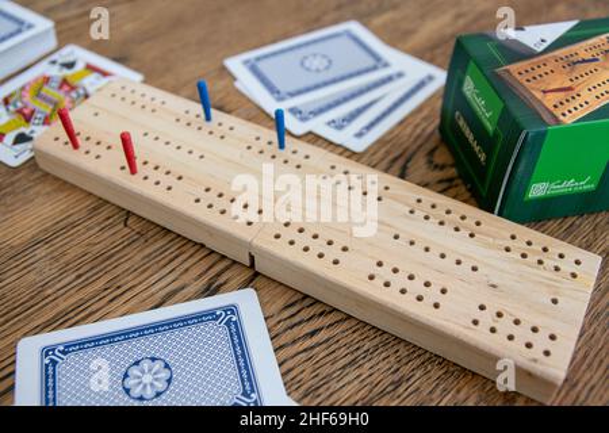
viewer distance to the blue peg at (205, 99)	41.1 centimeters
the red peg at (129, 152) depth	38.9 centimeters
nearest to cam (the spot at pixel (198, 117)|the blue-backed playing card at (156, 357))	the blue-backed playing card at (156, 357)
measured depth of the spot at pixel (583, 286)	35.3 centimeters
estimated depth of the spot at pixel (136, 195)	39.2 centimeters
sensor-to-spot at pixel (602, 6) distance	51.3 centimeters
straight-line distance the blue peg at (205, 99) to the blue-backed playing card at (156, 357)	12.2 centimeters
